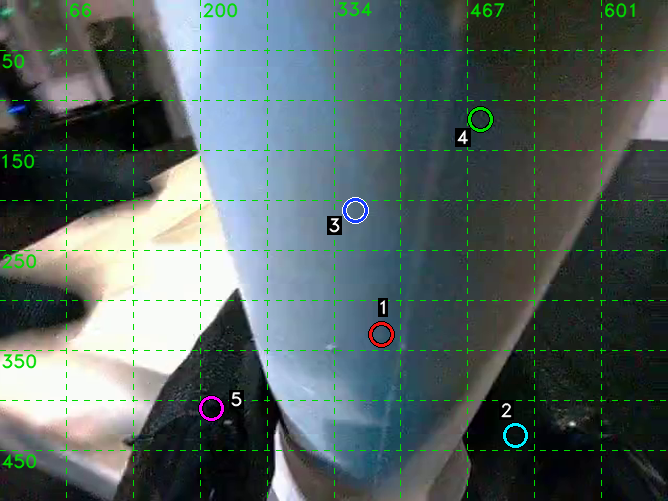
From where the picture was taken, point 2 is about 74 mm away.
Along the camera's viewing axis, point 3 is 44 mm out.
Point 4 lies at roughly 37 mm from the camera.
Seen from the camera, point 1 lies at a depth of 55 mm.
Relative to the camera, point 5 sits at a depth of 65 mm.
